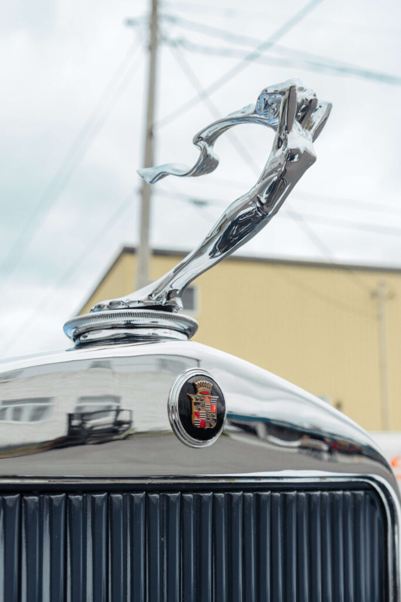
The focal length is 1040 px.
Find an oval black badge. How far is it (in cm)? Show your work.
Location: (196, 408)
Endpoints: (193, 368), (199, 447)
Apparent size = sqrt((199 - 193)^2 + (447 - 368)^2) = 79 px
Physical size ≈ 4.4 cm
Depth = focal length * physical size / apparent size = 1040 * 4.4 / 79 = 57.9 cm
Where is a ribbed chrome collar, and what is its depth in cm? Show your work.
Location: (128, 327)
Endpoints: (64, 328), (197, 324)
Apparent size = sqrt((197 - 64)^2 + (328 - 324)^2) = 133 px
Physical size ≈ 7.9 cm
Depth = focal length * physical size / apparent size = 1040 * 7.9 / 133 = 61.8 cm
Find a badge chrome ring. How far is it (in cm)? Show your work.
Location: (176, 410)
Endpoints: (186, 370), (194, 447)
Apparent size = sqrt((194 - 186)^2 + (447 - 370)^2) = 77 px
Physical size ≈ 4.3 cm
Depth = focal length * physical size / apparent size = 1040 * 4.3 / 77 = 58.1 cm
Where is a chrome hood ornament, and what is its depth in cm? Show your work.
Location: (241, 214)
Endpoints: (75, 336), (315, 94)
Apparent size = sqrt((315 - 75)^2 + (336 - 94)^2) = 341 px
Physical size ≈ 20.3 cm
Depth = focal length * physical size / apparent size = 1040 * 20.3 / 341 = 61.9 cm
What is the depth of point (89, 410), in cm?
57.0
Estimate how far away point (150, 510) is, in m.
0.58
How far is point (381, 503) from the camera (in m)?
0.66
